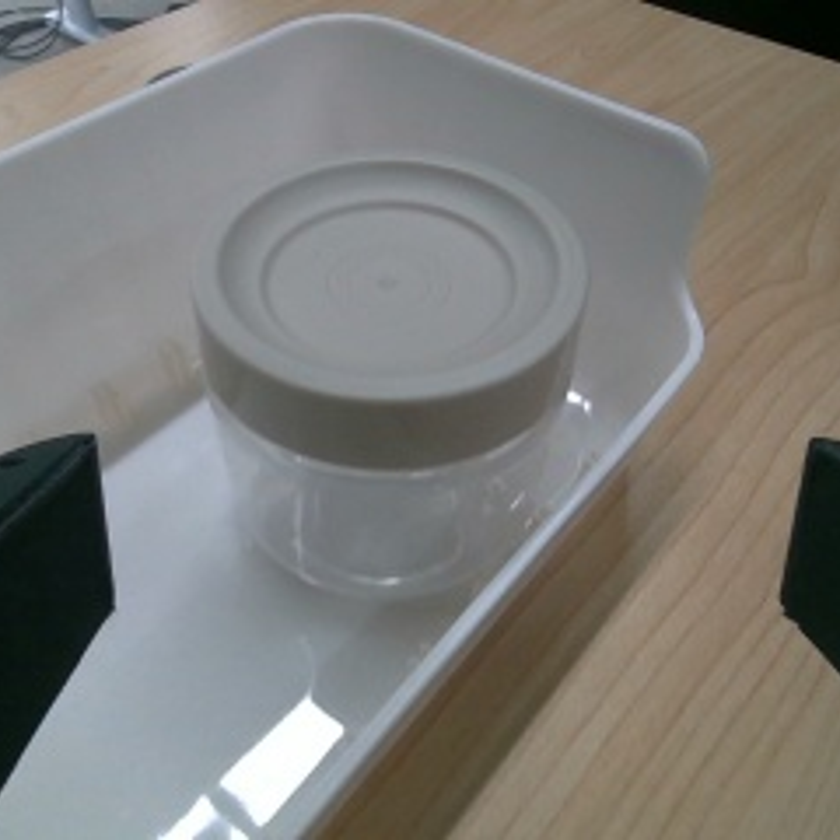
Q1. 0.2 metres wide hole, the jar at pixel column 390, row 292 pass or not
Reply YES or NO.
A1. YES

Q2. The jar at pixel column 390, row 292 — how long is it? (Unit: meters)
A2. 0.107 metres

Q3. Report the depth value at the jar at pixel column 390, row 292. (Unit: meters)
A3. 0.148 metres

